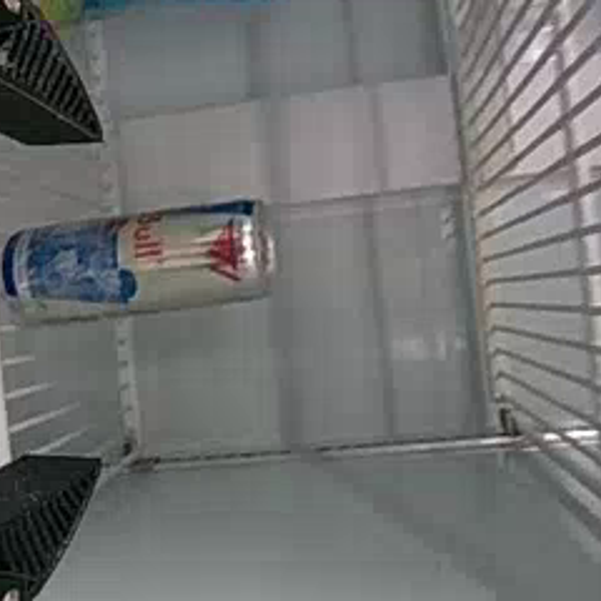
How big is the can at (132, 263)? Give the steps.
True span ≈ 13.5 cm
Edge pixels: (2, 281), (270, 246)
Span in pixels = √((270 - 2)² + (281 - 246)²) = 270 px
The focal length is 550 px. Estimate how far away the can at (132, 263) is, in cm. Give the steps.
Depth = focal length × true span / span in pixels = 550 × 13.5 / 270 = 27.5 cm
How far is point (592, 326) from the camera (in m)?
0.239
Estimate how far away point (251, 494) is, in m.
0.333
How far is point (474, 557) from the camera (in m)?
0.229
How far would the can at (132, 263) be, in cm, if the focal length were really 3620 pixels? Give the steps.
Depth = focal length × true span / span in pixels = 3620 × 13.5 / 270 = 181.0 cm
